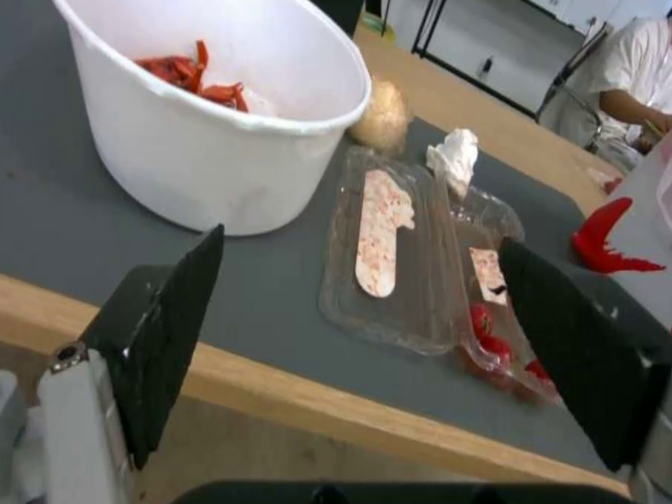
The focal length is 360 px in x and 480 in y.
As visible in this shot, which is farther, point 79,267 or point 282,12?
point 282,12

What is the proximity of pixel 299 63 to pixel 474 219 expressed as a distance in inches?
9.18

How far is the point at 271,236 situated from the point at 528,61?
11.395 ft

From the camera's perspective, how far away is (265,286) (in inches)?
10.21

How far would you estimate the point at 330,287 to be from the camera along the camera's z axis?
0.283m

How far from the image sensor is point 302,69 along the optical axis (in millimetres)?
342

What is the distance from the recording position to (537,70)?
122.09 inches

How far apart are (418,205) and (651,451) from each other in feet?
1.058

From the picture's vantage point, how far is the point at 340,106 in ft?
1.016

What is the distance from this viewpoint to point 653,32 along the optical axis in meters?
1.823

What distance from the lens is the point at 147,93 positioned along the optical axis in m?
0.187

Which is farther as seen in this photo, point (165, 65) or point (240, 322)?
point (165, 65)

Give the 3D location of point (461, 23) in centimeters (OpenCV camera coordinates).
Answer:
(102.5, -140.0, 293.2)

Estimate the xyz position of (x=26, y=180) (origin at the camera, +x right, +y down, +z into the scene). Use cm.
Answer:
(-20.2, -3.5, 23.1)

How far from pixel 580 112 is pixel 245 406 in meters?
2.375

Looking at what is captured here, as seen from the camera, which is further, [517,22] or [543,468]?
[517,22]

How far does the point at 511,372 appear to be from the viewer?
26.3 cm

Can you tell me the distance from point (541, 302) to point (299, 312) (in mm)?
179

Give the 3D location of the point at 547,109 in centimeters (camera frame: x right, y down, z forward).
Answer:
(133.5, -67.8, 227.5)

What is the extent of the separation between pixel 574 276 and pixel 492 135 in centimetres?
61.9

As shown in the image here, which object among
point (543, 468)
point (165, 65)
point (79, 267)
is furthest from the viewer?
point (165, 65)

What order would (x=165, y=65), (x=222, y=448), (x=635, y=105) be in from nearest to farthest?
(x=165, y=65) < (x=222, y=448) < (x=635, y=105)

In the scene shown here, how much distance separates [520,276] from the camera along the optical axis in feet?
0.365
